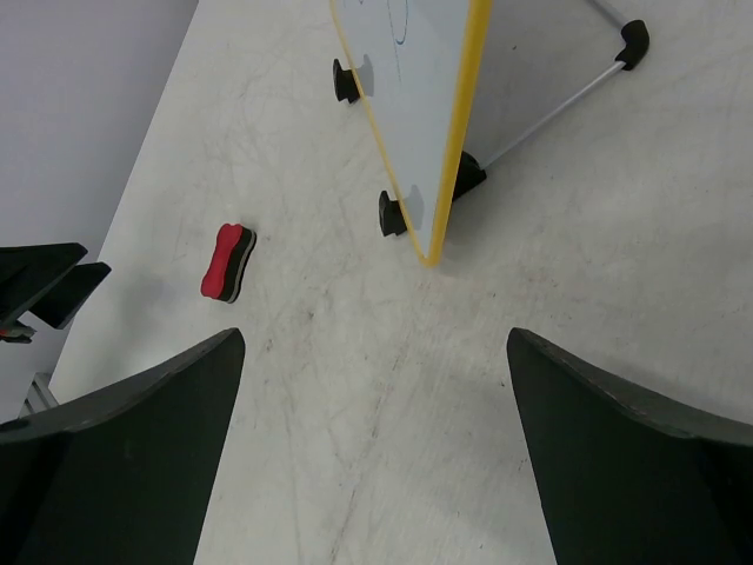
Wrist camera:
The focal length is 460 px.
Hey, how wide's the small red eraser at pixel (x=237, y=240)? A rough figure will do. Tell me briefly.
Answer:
To fit around the small red eraser at pixel (x=237, y=240), the fingers should spread 3 cm.
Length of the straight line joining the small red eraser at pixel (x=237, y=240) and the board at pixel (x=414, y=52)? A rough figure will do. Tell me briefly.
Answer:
Straight-line distance, the small red eraser at pixel (x=237, y=240) to the board at pixel (x=414, y=52): 26 cm.
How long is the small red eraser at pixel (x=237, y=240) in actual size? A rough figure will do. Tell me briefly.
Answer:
The estimate for the length of the small red eraser at pixel (x=237, y=240) is 7 cm.
